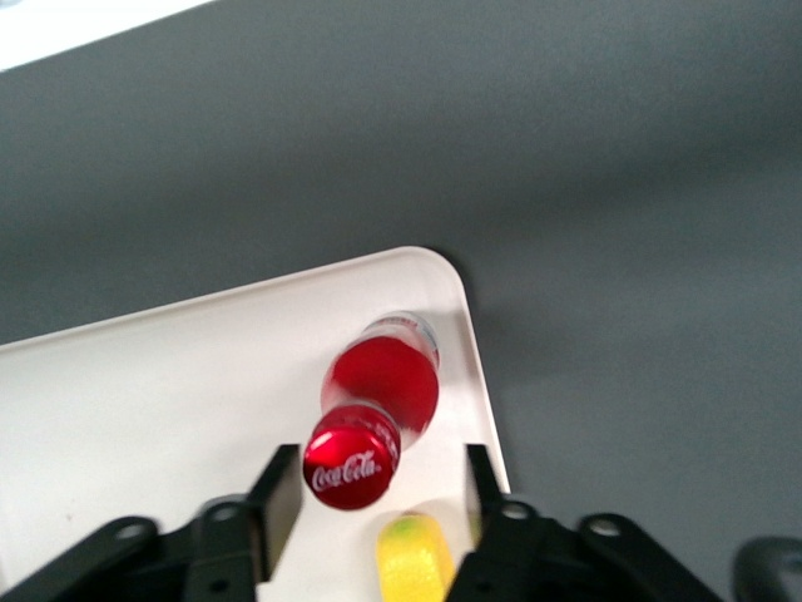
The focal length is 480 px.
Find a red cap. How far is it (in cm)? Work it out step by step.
Location: (352, 452)
Endpoints: (330, 504), (372, 408)
Size in the image = √((372 − 330)² + (504 − 408)²) = 105 px
True size ≈ 3.0 cm
Depth = focal length × true size ÷ size in the image = 480 × 3.0 ÷ 105 = 13.7 cm
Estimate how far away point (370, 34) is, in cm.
30.7
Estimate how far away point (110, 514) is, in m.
0.331
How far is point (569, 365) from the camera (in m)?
0.315
